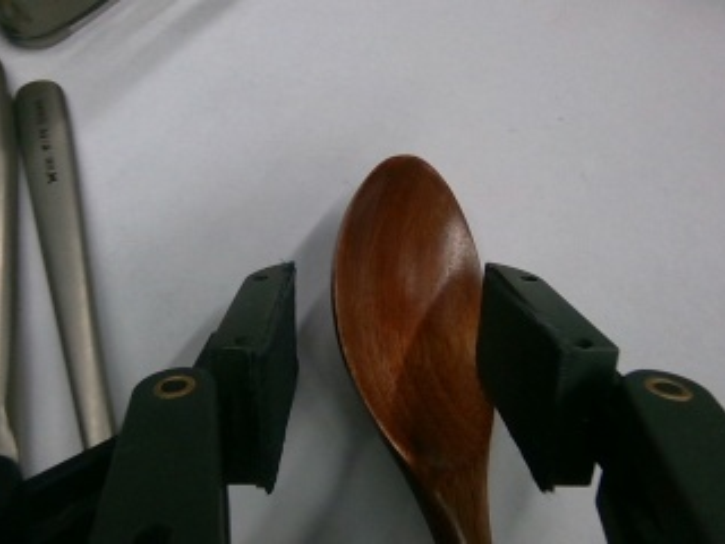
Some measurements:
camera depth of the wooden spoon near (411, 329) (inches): 3.6
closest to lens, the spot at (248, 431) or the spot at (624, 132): spot at (248, 431)
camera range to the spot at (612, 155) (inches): 5.7
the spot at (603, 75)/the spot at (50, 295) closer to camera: spot at (50, 295)
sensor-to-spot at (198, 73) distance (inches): 5.6
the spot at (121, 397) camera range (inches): 4.0
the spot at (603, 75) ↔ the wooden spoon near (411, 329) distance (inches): 4.8
